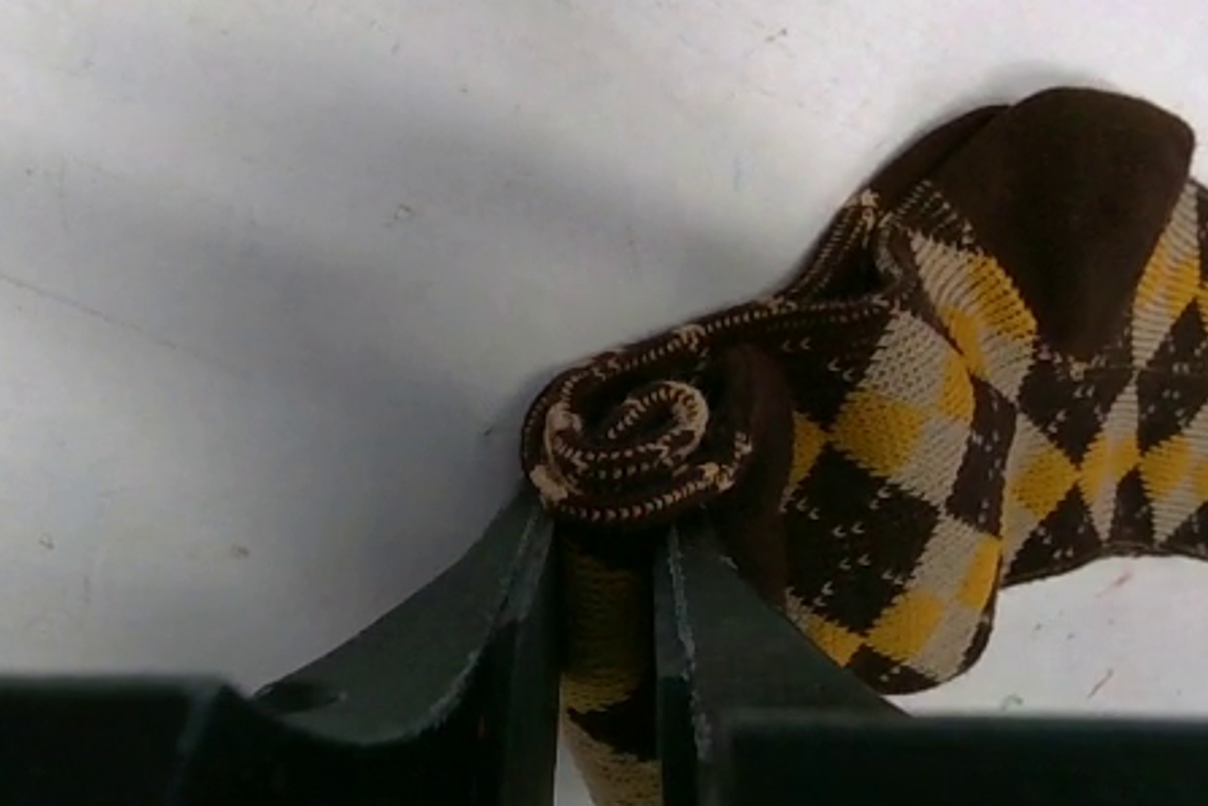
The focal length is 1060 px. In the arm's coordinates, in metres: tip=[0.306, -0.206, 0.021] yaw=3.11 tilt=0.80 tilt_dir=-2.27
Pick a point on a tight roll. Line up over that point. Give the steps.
Tight roll: at (636, 439)
Spot straight below the gripper: (576, 476)
Offset right in the image ≈ -0.001 m
Offset up in the image ≈ 0.012 m
Image right, in the arm's axes = (cos(yaw), sin(yaw)) = (cos(3.11), sin(3.11)) = (-1.000, 0.032)
Image up, in the arm's axes = (-sin(yaw), cos(yaw)) = (-0.032, -1.000)
Move = offset right × image right + offset up × image up = -0.001 × (-1.000, 0.032) + 0.012 × (-0.032, -1.000) = (0.001, -0.012) m
New position = tip + move = (0.306, -0.206) + (0.001, -0.012) = (0.307, -0.218) m
Distance to move = √(0.001² + (-0.012)²) = 0.012 m
Lined up already (within 0.02 m)? 0.012 < 0.02, so yes
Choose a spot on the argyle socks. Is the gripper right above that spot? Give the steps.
Argyle socks: at (1068, 398)
Spot straight below the gripper: (576, 476)
Offset right in the image ≈ 0.088 m
Offset up in the image ≈ 0.004 m
Image right, in the arm's axes = (cos(yaw), sin(yaw)) = (cos(3.11), sin(3.11)) = (-1.000, 0.032)
Image up, in the arm's axes = (-sin(yaw), cos(yaw)) = (-0.032, -1.000)
Move = offset right × image right + offset up × image up = 0.088 × (-1.000, 0.032) + 0.004 × (-0.032, -1.000) = (-0.088, -0.001) m
New position = tip + move = (0.306, -0.206) + (-0.088, -0.001) = (0.218, -0.207) m
Distance to move = √((-0.088)² + (-0.001)²) = 0.088 m
Lined up (within 0.02 m)? 0.088 ≥ 0.02, so no
